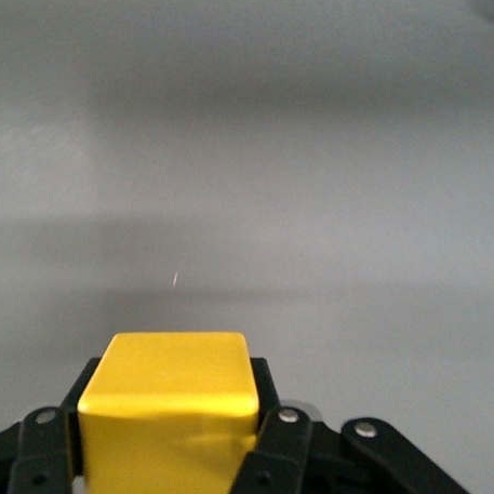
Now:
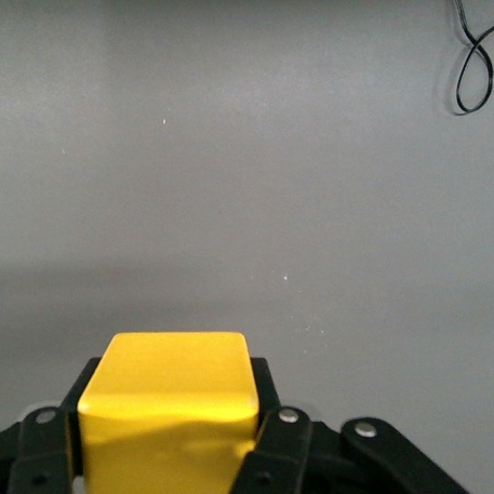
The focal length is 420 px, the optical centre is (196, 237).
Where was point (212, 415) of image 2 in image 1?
moved
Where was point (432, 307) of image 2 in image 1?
out of view
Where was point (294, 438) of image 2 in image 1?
on the gripper
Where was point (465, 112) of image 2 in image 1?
out of view
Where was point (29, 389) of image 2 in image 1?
out of view
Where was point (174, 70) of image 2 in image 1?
[194, 212]
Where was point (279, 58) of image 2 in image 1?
[350, 200]
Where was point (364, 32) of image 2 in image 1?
[481, 167]
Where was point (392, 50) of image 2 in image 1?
out of view
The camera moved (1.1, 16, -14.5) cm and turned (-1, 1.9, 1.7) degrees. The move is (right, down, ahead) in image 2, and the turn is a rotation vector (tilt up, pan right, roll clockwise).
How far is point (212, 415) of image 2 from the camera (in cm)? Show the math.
In image 1: it moved, so can't triangulate
Depth ≈ 11.4 cm
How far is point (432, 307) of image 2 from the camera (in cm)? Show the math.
In image 1: out of view, so can't triangulate
Depth ≈ 51.6 cm
